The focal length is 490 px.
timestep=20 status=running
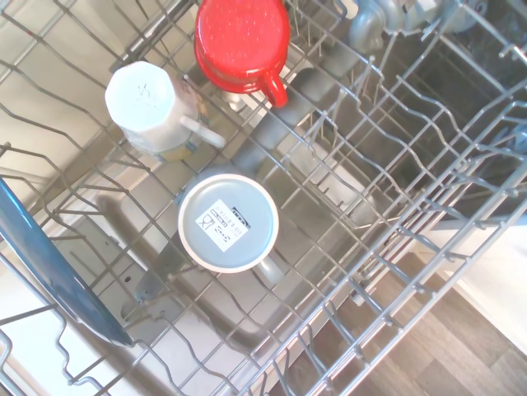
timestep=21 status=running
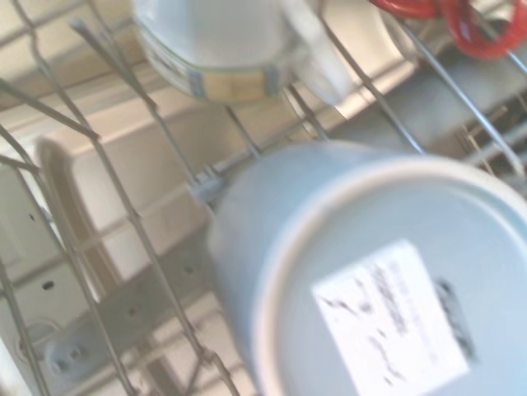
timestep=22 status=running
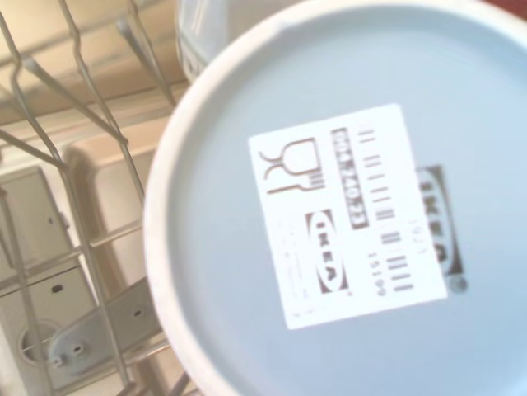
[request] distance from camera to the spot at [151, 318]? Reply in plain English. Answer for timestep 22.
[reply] I'd estimate 27.5 cm.
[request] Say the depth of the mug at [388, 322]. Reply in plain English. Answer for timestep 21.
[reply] The depth is 11.4 cm.
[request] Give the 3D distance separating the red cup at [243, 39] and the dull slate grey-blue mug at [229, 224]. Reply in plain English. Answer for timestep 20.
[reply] It comes to 17.9 cm.
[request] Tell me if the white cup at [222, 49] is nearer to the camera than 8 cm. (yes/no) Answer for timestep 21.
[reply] no
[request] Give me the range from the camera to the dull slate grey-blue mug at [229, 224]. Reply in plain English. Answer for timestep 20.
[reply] It's 37.5 cm away.
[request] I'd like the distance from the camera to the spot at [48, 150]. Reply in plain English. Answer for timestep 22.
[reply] 49.1 cm from the camera.
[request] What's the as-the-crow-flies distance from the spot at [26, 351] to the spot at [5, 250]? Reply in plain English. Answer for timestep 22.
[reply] Around 9.2 cm, point to point.
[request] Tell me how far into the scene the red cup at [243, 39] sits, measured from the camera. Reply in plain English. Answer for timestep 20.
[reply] Roughly 44.7 cm.
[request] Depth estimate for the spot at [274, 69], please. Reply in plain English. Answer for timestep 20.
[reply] Close to 45.8 cm.
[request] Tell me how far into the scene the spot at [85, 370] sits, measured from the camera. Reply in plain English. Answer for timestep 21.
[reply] That's 26.1 cm.
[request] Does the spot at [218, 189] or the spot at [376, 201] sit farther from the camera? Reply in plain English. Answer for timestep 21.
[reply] The farther one is the spot at [218, 189].
